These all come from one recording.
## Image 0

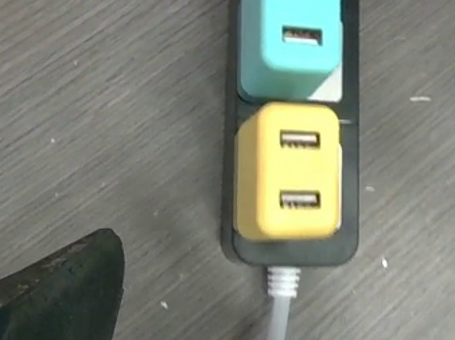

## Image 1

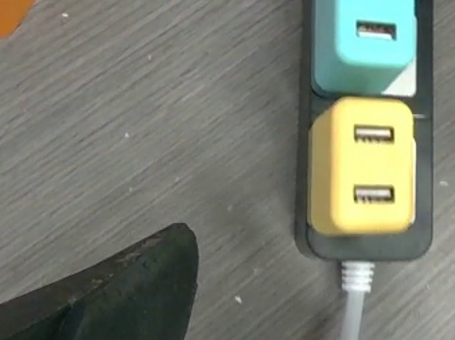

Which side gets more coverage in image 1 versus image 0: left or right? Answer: Left.
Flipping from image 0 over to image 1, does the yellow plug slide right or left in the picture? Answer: Right.
